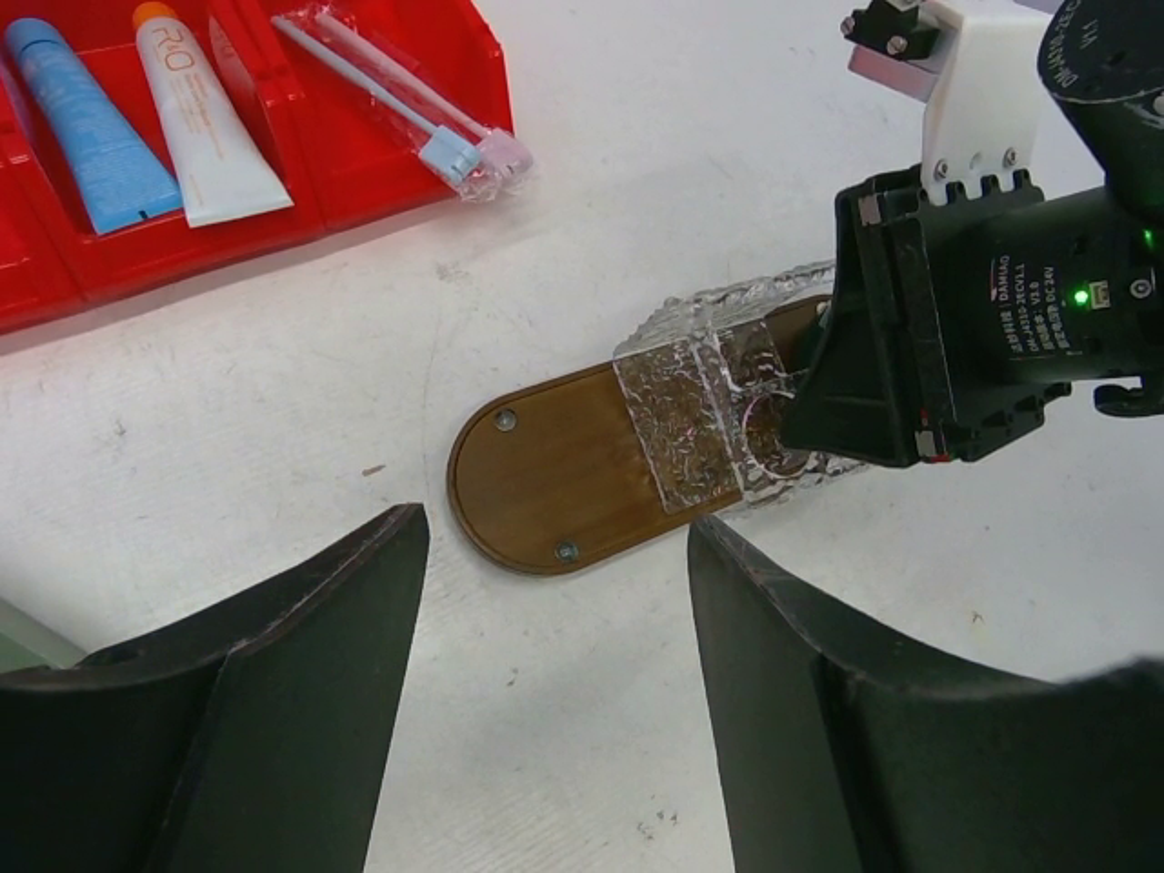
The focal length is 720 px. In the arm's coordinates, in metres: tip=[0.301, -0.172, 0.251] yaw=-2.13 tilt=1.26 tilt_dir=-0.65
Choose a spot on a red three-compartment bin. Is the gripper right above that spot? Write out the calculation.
Red three-compartment bin: at (350, 173)
Spot straight below the gripper: (453, 638)
Error right in the image ≈ -0.077 m
Error up in the image ≈ 0.231 m
Image right, in the arm's axes = (cos(yaw), sin(yaw)) = (cos(-2.13), sin(-2.13)) = (-0.531, -0.848)
Image up, in the arm's axes = (-sin(yaw), cos(yaw)) = (0.848, -0.531)
Move = error right × image right + error up × image up = -0.077 × (-0.531, -0.848) + 0.231 × (0.848, -0.531) = (0.237, -0.057) m
Target = tip + move = (0.301, -0.172) + (0.237, -0.057) = (0.538, -0.229) m
Length of the move = √(0.237² + (-0.057)²) = 0.244 m
Lined up (within 0.02 m)? 0.244 ≥ 0.02, so no
